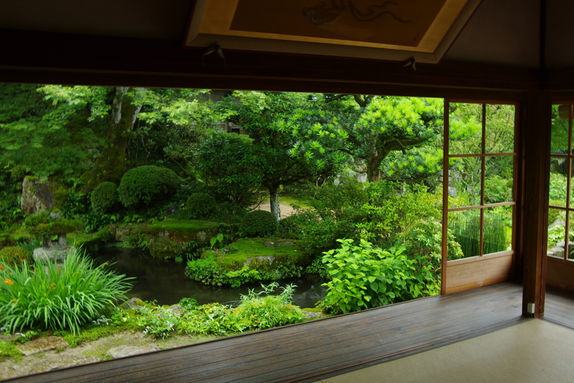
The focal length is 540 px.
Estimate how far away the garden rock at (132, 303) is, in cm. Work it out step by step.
Endpoints: (120, 306), (141, 300)
Actual size ≈ 24.6 cm
Size in the image = √((141 - 120)² + (306 - 300)²) = 22 px
Distance = focal length × actual size / size in the image = 540 × 24.6 / 22 = 603.8 cm
